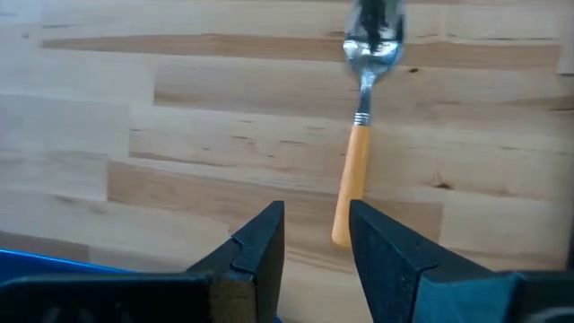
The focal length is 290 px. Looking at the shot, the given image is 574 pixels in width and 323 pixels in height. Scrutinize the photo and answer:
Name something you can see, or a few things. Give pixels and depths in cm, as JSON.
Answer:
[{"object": "spoon", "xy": [359, 152], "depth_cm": 22.3}]

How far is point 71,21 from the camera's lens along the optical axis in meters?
0.26

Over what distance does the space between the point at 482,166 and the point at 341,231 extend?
4.58 inches

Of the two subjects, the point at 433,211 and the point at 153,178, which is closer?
the point at 433,211

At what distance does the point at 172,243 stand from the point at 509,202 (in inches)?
10.90

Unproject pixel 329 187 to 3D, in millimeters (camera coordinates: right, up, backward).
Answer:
(30, -21, -235)

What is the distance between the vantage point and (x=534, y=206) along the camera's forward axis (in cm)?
21.2

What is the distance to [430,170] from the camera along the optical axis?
0.22 metres

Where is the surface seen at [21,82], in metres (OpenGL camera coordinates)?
(-0.254, 0.074, -0.270)

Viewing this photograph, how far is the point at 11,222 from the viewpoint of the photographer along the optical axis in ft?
0.94

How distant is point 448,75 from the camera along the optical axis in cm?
21.4

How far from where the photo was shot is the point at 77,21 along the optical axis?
0.840 ft

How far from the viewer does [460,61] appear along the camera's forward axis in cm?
21.1

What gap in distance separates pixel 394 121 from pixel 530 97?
3.74 inches

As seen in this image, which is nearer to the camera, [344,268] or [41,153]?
[344,268]

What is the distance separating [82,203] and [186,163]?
0.11 metres

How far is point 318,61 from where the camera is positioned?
227 millimetres

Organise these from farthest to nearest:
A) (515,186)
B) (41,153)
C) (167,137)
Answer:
(41,153)
(167,137)
(515,186)
